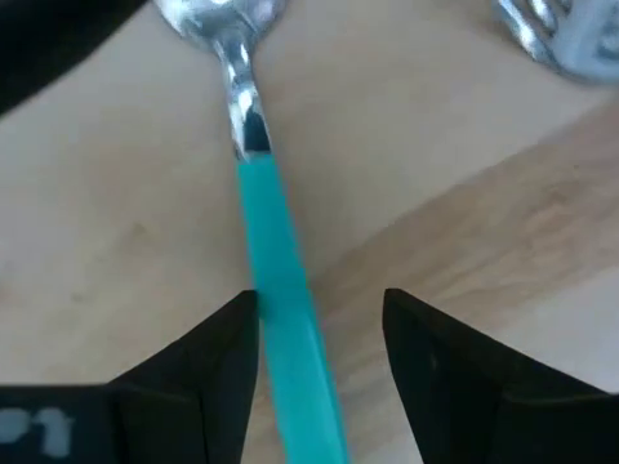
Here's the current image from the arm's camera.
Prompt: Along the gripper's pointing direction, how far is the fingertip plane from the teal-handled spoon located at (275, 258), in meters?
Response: 0.008

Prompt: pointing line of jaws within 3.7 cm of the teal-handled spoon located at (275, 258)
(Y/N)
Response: Y

